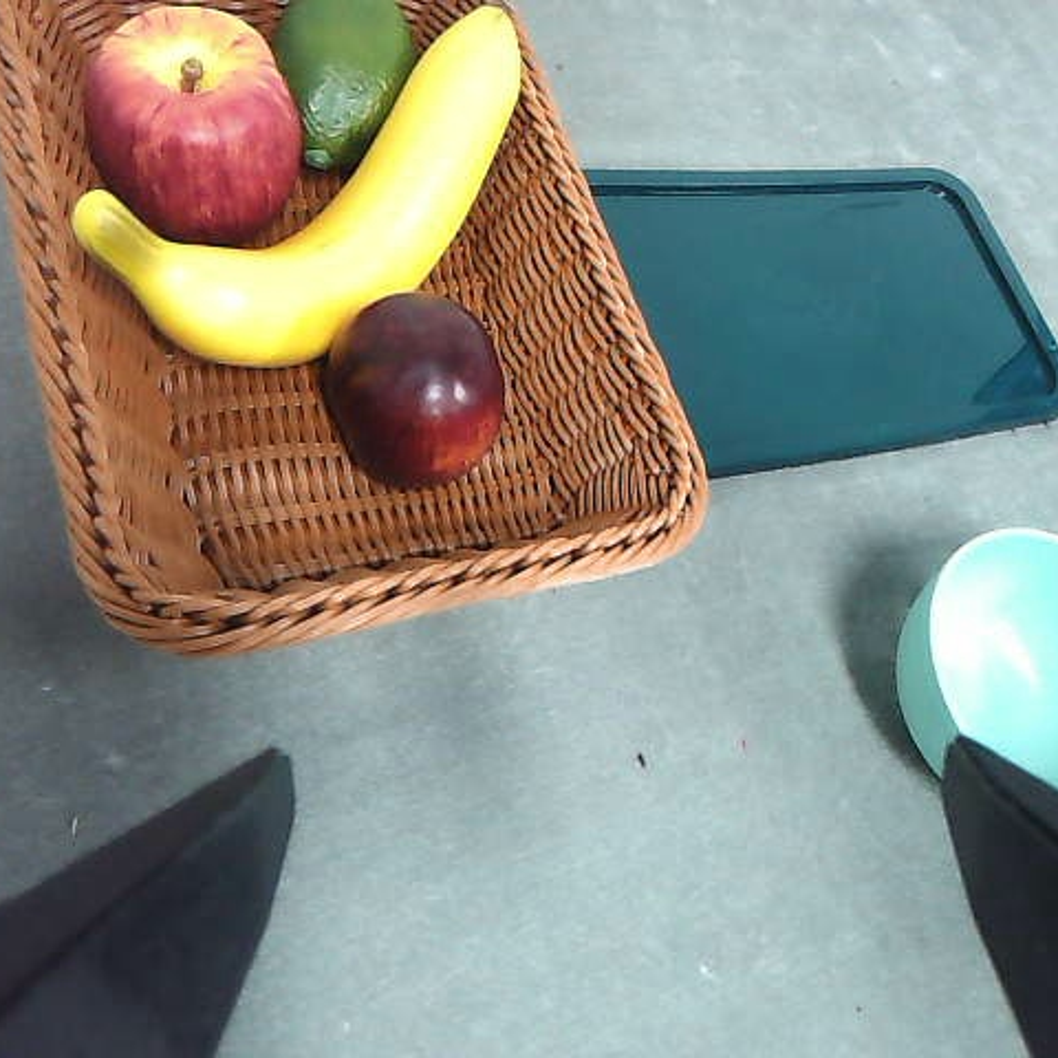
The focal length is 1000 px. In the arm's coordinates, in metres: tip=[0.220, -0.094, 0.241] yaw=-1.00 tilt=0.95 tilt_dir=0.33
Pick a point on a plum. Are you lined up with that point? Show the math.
Plum: at (413, 391)
Spot straight below the gripper: (399, 996)
Gap right in the image ≈ -0.024 m
Gap up in the image ≈ 0.166 m
Image right, in the arm's axes = (cos(yaw), sin(yaw)) = (cos(-1.00), sin(-1.00)) = (0.540, -0.841)
Image up, in the arm's axes = (-sin(yaw), cos(yaw)) = (0.841, 0.540)
Move = gap right * image right + gap up * image up = -0.024 * (0.540, -0.841) + 0.166 * (0.841, 0.540) = (0.127, 0.110) m
New position = tip + move = (0.220, -0.094) + (0.127, 0.110) = (0.347, 0.016) m
Distance to move = sqrt(0.127^2 + 0.110^2) = 0.168 m
Lined up (within 0.02 m)? 0.168 >= 0.02, so no
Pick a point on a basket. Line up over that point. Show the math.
Basket: at (629, 472)
Spot straight below the gripper: (399, 996)
Gap right in the image ≈ 0.057 m
Gap up in the image ≈ 0.169 m
Image right, in the arm's axes = (cos(yaw), sin(yaw)) = (cos(-1.00), sin(-1.00)) = (0.540, -0.841)
Image up, in the arm's axes = (-sin(yaw), cos(yaw)) = (0.841, 0.540)
Move = gap right * image right + gap up * image up = 0.057 * (0.540, -0.841) + 0.169 * (0.841, 0.540) = (0.173, 0.043) m
New position = tip + move = (0.220, -0.094) + (0.173, 0.043) = (0.393, -0.051) m
Distance to move = sqrt(0.173^2 + 0.043^2) = 0.178 m
Lined up already (within 0.02 m)? 0.178 >= 0.02, so no
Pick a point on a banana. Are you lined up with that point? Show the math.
Banana: at (344, 221)
Spot straight below the gripper: (399, 996)
Gap right in the image ≈ -0.053 m
Gap up in the image ≈ 0.239 m
Image right, in the arm's axes = (cos(yaw), sin(yaw)) = (cos(-1.00), sin(-1.00)) = (0.540, -0.841)
Image up, in the arm's axes = (-sin(yaw), cos(yaw)) = (0.841, 0.540)
Move = gap right * image right + gap up * image up = -0.053 * (0.540, -0.841) + 0.239 * (0.841, 0.540) = (0.172, 0.174) m
New position = tip + move = (0.220, -0.094) + (0.172, 0.174) = (0.392, 0.080) m
Distance to move = sqrt(0.172^2 + 0.174^2) = 0.245 m
Lined up (within 0.02 m)? 0.245 >= 0.02, so no
